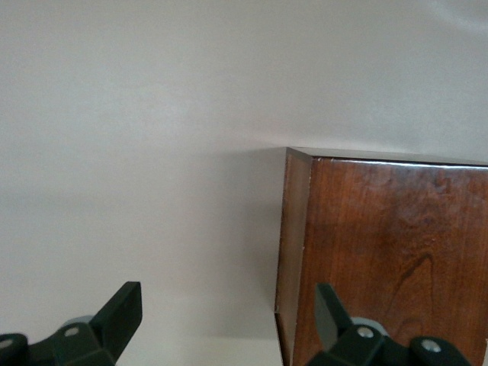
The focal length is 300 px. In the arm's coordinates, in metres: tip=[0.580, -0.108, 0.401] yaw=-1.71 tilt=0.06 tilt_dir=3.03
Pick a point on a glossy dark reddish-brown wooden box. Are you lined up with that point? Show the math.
Glossy dark reddish-brown wooden box: at (389, 228)
Spot straight below the gripper: (240, 188)
Error right in the image ≈ 0.187 m
Error up in the image ≈ -0.022 m
Image right, in the arm's axes = (cos(yaw), sin(yaw)) = (cos(-1.71), sin(-1.71)) = (-0.139, -0.990)
Image up, in the arm's axes = (-sin(yaw), cos(yaw)) = (0.990, -0.139)
Move = error right · image right + error up · image up = 0.187 · (-0.139, -0.990) + (-0.022) · (0.990, -0.139) = (-0.048, -0.182) m
Goal = tip + move = (0.580, -0.108) + (-0.048, -0.182) = (0.532, -0.290) m
Distance to move = √((-0.048)² + (-0.182)²) = 0.188 m
Lined up (within 0.02 m)? 0.188 ≥ 0.02, so no
